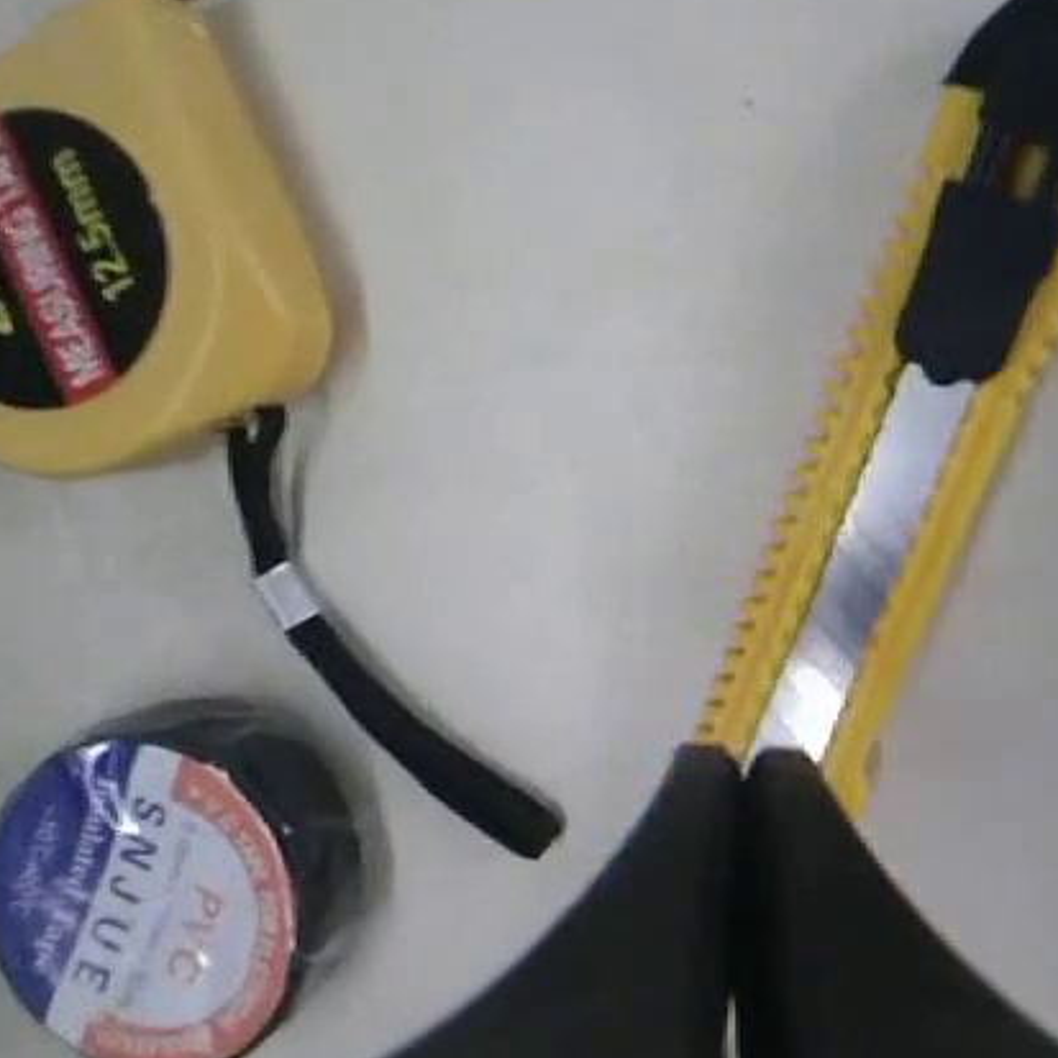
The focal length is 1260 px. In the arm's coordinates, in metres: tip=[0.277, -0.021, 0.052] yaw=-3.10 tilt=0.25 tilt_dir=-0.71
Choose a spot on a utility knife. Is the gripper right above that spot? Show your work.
Utility knife: pixel (972, 395)
Spot straight below the gripper: (795, 692)
Offset right in the image ≈ 0.022 m
Offset up in the image ≈ 0.043 m
Image right, in the arm's axes = (cos(yaw), sin(yaw)) = (cos(-3.10), sin(-3.10)) = (-0.999, -0.042)
Image up, in the arm's axes = (-sin(yaw), cos(yaw)) = (0.042, -0.999)
Move = offset right × image right + offset up × image up = 0.022 × (-0.999, -0.042) + 0.043 × (0.042, -0.999) = (-0.020, -0.044) m
New position = tip + move = (0.277, -0.021) + (-0.020, -0.044) = (0.257, -0.065) m
Distance to move = √((-0.020)² + (-0.044)²) = 0.048 m
Lined up (within 0.02 m)? 0.048 ≥ 0.02, so no
